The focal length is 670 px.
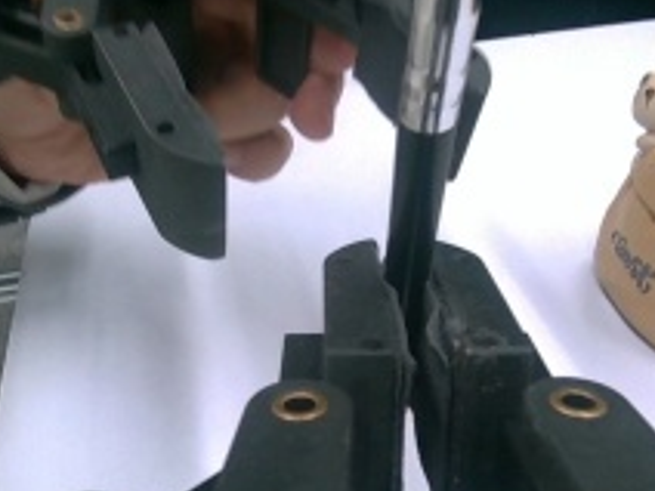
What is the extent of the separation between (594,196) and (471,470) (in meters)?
0.321

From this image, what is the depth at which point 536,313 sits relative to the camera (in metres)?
0.296

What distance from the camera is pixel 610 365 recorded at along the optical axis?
0.271 meters

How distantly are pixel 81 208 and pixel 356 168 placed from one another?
0.155 meters

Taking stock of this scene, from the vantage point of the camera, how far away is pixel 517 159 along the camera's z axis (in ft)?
1.300

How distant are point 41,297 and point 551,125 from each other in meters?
0.316

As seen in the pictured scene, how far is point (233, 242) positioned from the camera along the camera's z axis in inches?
13.46

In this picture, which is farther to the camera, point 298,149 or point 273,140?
point 298,149

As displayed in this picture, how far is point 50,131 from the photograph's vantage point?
0.228 meters

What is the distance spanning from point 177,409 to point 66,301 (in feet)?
0.291

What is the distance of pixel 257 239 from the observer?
34.3 centimetres

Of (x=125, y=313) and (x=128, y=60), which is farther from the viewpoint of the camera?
(x=125, y=313)

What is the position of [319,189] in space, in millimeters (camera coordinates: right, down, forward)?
(-4, -31, 376)

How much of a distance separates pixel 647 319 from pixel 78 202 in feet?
0.958

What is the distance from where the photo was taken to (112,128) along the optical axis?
123 mm

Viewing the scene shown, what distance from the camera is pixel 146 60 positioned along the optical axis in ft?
0.407

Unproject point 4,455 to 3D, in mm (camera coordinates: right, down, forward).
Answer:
(-119, 78, 248)

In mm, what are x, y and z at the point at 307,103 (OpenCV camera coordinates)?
(-7, -47, 224)

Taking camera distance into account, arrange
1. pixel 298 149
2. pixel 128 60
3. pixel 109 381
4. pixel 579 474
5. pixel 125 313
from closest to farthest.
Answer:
pixel 579 474 → pixel 128 60 → pixel 109 381 → pixel 125 313 → pixel 298 149

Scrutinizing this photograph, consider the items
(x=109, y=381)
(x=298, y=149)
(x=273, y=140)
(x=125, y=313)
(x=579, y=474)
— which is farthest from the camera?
(x=298, y=149)

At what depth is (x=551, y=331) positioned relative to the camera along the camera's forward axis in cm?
28.7

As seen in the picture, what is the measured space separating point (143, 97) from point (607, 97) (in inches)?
16.26

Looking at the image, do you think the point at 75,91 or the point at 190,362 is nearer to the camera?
the point at 75,91
